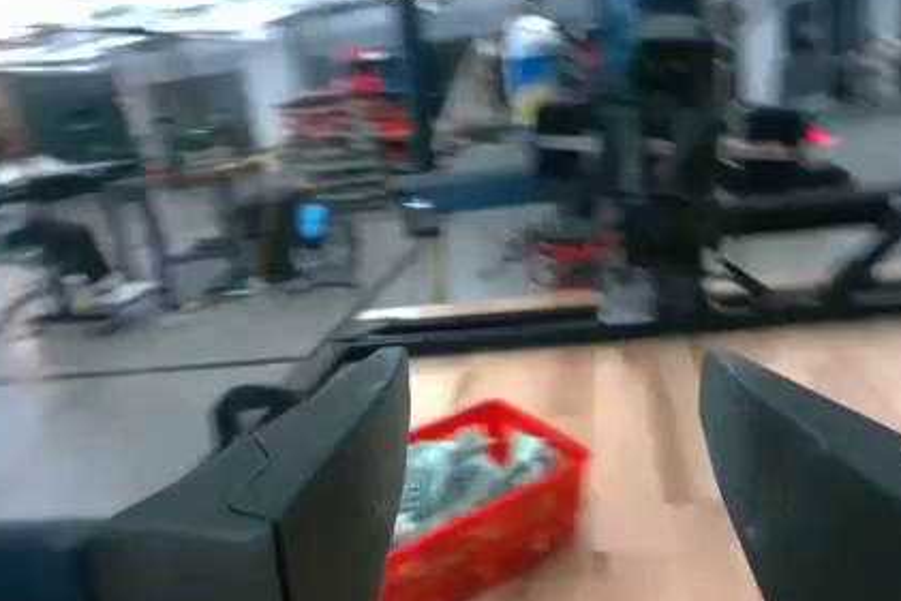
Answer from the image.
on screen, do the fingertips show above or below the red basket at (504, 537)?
above
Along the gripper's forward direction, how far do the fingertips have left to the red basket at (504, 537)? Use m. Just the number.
0.205
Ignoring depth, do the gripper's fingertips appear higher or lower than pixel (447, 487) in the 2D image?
higher
